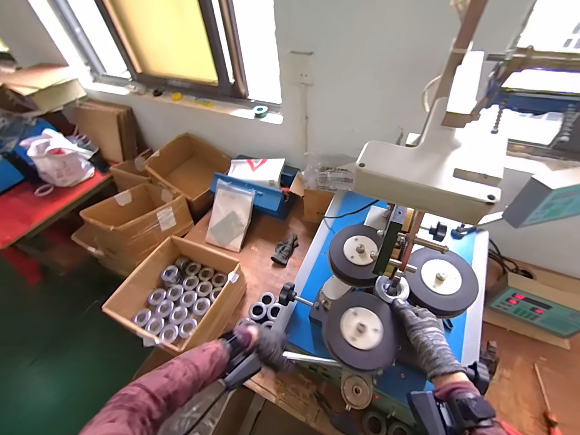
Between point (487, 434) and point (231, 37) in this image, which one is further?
point (231, 37)

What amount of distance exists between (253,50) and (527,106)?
1.36 m

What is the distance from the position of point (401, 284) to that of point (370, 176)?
1.121 feet

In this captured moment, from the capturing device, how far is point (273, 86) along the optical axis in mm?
1422

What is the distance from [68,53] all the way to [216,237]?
1360mm

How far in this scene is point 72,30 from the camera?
1344 mm

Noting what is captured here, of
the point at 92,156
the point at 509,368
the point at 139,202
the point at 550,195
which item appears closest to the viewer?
the point at 550,195

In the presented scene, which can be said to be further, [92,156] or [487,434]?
[92,156]

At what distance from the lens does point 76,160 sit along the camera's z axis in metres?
1.30

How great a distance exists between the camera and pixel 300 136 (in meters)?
1.03

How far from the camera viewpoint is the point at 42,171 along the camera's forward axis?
1.30 m

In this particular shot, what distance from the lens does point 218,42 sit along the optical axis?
1.05 metres

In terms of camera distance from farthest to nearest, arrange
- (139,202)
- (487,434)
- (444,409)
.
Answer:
(139,202)
(444,409)
(487,434)

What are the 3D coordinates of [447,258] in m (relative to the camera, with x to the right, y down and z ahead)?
(0.318, 0.084, 0.503)

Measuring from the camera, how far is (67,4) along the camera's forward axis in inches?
50.72

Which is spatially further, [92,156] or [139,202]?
[92,156]

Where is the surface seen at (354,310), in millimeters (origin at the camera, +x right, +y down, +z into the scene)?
(125, 180, 480)

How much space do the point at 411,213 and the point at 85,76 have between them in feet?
6.36

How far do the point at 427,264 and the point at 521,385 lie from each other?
57.6 centimetres

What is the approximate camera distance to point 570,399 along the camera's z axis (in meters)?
0.70

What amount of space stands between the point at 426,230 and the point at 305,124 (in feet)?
1.93

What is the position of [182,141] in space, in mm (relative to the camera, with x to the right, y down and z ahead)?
(-562, -400, 1306)

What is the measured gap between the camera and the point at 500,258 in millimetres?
938
